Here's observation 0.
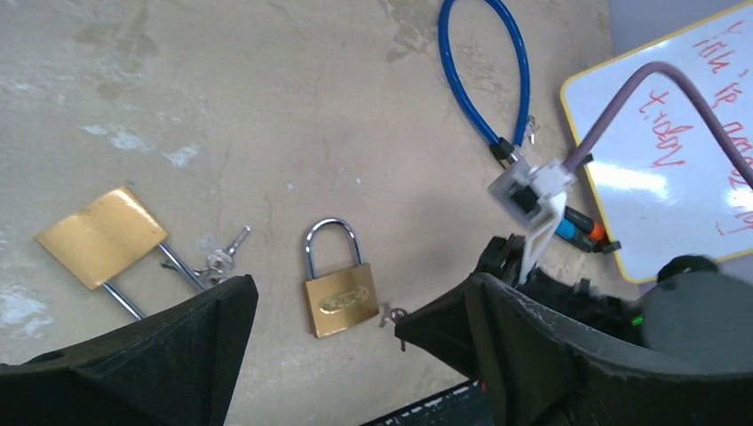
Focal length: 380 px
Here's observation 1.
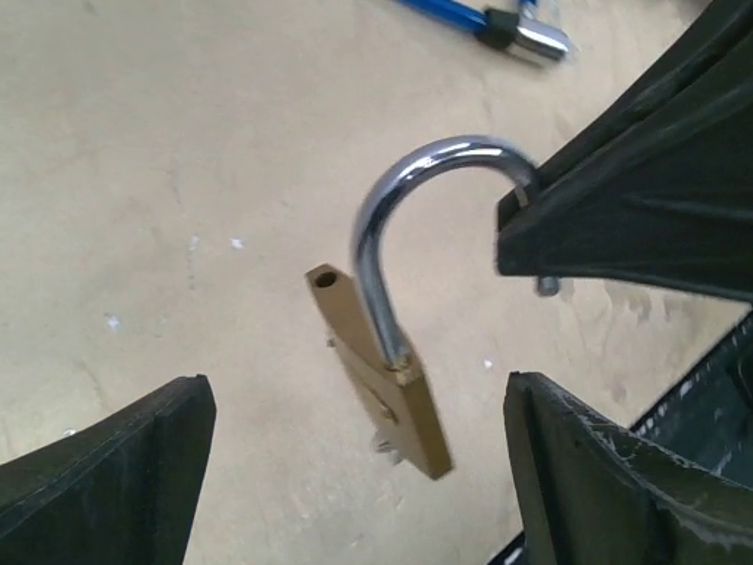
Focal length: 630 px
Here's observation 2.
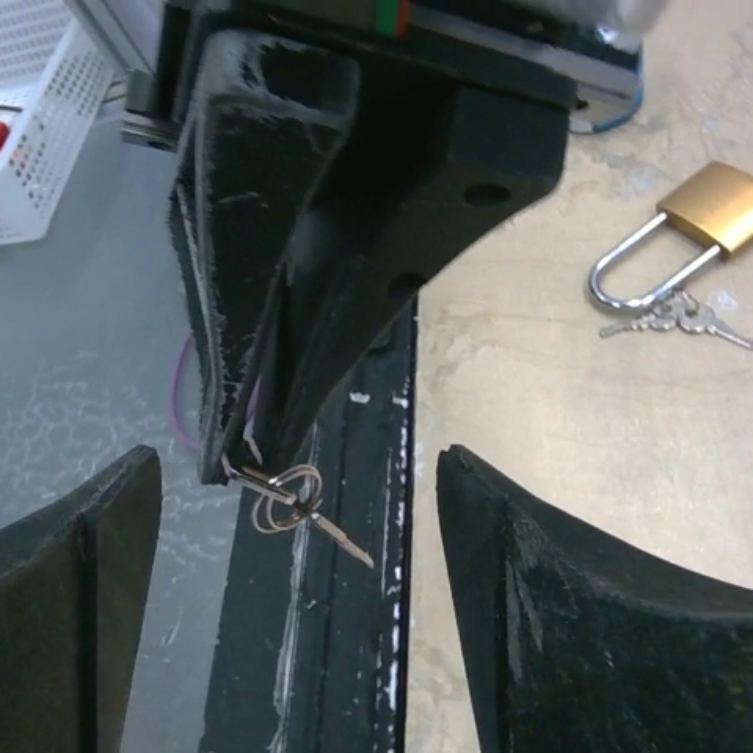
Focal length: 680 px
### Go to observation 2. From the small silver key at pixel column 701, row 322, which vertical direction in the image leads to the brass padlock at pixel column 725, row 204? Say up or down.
up

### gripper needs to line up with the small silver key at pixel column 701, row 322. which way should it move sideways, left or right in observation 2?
right

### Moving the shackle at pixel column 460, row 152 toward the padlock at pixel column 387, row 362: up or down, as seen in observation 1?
down

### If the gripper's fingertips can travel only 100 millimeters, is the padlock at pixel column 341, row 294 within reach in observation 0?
No

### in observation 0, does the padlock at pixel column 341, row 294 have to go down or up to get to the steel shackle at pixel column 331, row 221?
up

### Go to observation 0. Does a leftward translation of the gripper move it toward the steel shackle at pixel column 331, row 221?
Yes

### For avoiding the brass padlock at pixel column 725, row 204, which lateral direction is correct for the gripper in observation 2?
left

